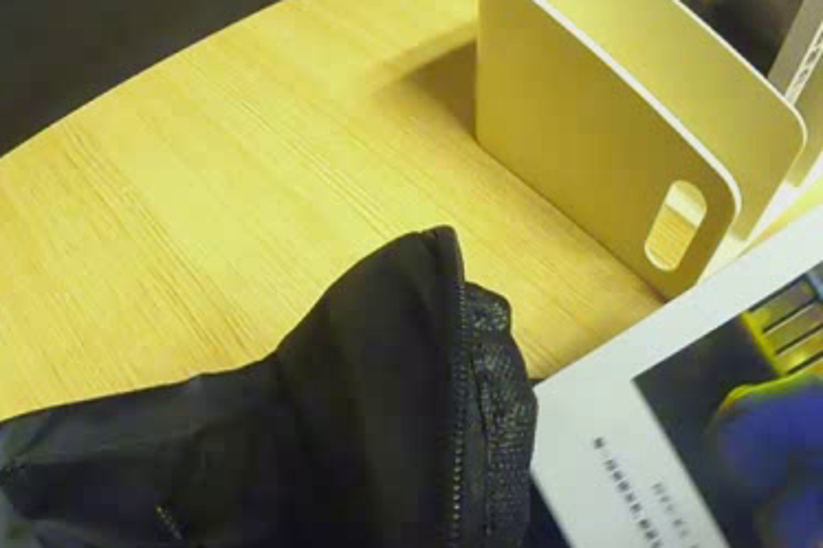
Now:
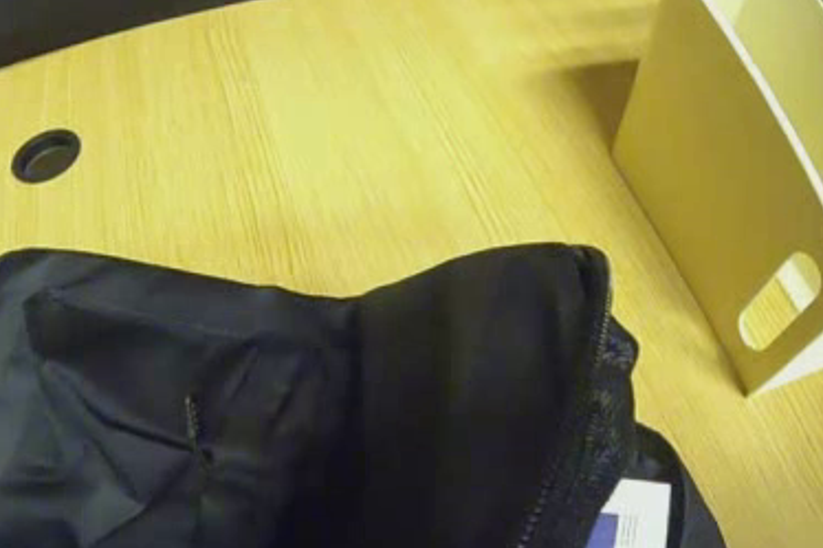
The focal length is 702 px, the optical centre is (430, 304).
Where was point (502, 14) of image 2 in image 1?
[328, 40]
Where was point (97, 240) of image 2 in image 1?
[54, 386]
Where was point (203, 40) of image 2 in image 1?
[57, 156]
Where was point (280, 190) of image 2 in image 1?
[201, 273]
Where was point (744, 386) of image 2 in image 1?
[668, 301]
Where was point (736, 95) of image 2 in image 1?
[578, 67]
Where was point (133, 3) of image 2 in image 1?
out of view
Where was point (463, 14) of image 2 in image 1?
[283, 55]
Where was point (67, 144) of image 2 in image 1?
out of view
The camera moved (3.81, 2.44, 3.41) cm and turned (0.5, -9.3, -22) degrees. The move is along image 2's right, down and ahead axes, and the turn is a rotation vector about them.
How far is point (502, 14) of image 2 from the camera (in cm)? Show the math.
Same point in image 1: (328, 40)
Lens distortion: too large to triangulate
Depth by eye ≈ 58.3 cm
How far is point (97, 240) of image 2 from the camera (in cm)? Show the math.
Same point in image 1: (54, 386)
Lens distortion: too large to triangulate
Depth by eye ≈ 45.3 cm
